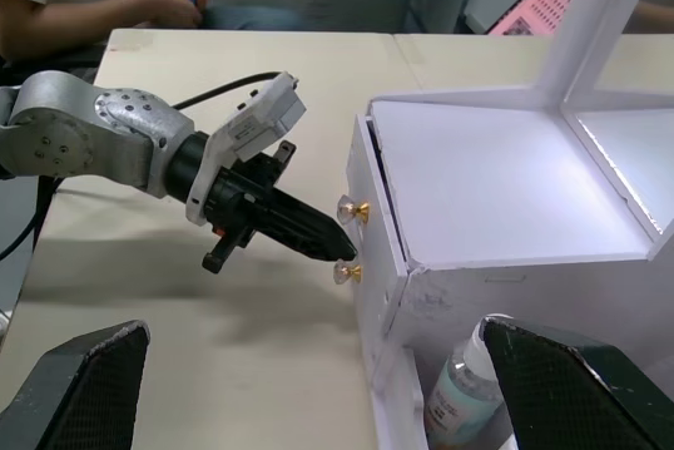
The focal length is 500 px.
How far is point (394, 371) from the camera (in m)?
0.27
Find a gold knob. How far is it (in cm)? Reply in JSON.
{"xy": [350, 209], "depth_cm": 29.8}
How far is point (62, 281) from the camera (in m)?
0.35
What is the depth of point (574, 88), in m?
0.31
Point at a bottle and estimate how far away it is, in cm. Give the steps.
Location: (464, 400)
Opposite edges: (440, 375), (495, 412)
Apparent size = sqrt((495 - 440)**2 + (412 - 375)**2) = 66 px
Actual size ~ 2.9 cm
Depth = focal length * actual size / apparent size = 500 * 2.9 / 66 = 22.0 cm
